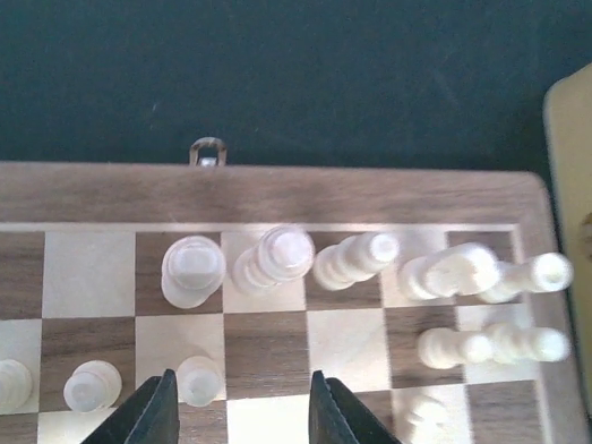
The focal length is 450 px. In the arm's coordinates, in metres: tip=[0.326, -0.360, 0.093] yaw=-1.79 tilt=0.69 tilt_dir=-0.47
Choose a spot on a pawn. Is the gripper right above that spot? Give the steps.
Pawn: at (199, 381)
Where the gripper would land: (223, 387)
Gap right in the picture ≈ -0.008 m
Gap up in the picture ≈ 0.002 m
Picture right, in the arm's axes = (cos(yaw), sin(yaw)) = (cos(-1.79), sin(-1.79)) = (-0.217, -0.976)
Picture up, in the arm's axes = (-sin(yaw), cos(yaw)) = (0.976, -0.217)
Move = gap right · picture right + gap up · picture up = -0.008 · (-0.217, -0.976) + 0.002 · (0.976, -0.217) = (0.004, 0.007) m
Goal = tip + move = (0.326, -0.360) + (0.004, 0.007) = (0.330, -0.353) m
Length of the move = √(0.004² + 0.007²) = 0.008 m
Lined up (within 0.02 m)? 0.008 < 0.02, so yes
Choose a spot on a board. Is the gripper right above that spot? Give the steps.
Board: at (49, 190)
Where the gripper would land: (223, 387)
Gap right in the picture ≈ -0.059 m
Gap up in the picture ≈ 0.065 m
Picture right, in the arm's axes = (cos(yaw), sin(yaw)) = (cos(-1.79), sin(-1.79)) = (-0.217, -0.976)
Picture up, in the arm's axes = (-sin(yaw), cos(yaw)) = (0.976, -0.217)
Move = gap right · picture right + gap up · picture up = -0.059 · (-0.217, -0.976) + 0.065 · (0.976, -0.217) = (0.076, 0.043) m
Goal = tip + move = (0.326, -0.360) + (0.076, 0.043) = (0.402, -0.317) m
Length of the move = √(0.076² + 0.043²) = 0.087 m
Lined up (within 0.02 m)? 0.087 ≥ 0.02, so no
